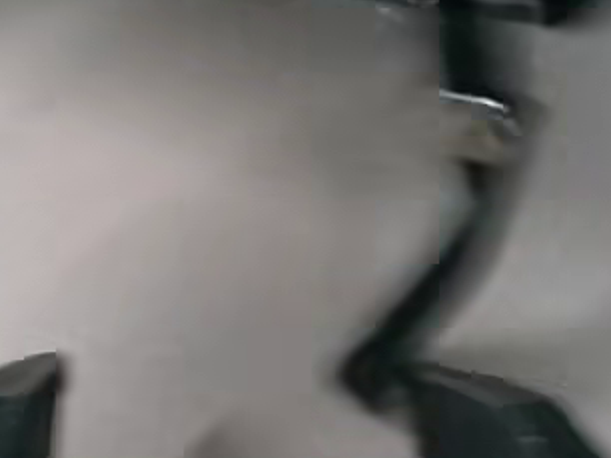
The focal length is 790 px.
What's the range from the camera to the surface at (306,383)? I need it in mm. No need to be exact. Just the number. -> 123
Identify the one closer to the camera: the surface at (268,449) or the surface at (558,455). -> surface at (558,455)
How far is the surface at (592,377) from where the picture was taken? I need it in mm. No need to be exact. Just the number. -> 117
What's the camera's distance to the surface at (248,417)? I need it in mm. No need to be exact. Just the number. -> 121
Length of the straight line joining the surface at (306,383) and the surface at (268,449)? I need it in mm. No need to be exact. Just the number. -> 12
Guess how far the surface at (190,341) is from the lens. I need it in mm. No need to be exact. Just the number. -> 130
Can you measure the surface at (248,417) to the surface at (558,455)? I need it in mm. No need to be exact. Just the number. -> 55
